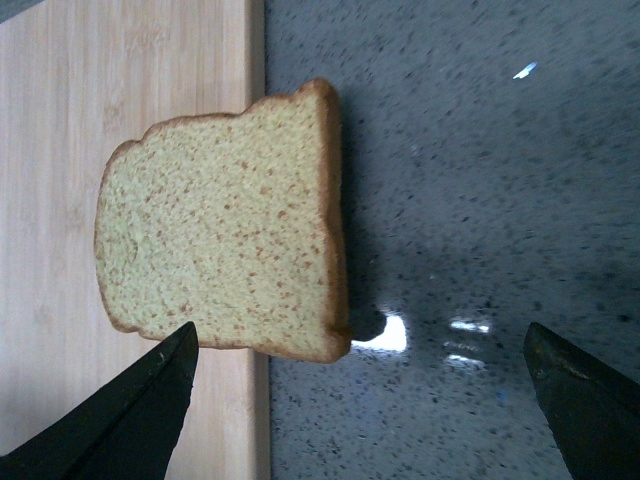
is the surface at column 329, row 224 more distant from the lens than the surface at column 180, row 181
no
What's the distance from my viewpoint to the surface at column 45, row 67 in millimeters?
275mm
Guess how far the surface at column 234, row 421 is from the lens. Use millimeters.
193mm
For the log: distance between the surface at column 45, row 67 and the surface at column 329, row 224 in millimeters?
254mm
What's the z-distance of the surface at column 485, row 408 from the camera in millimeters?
155mm
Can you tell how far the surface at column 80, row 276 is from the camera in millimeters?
249mm
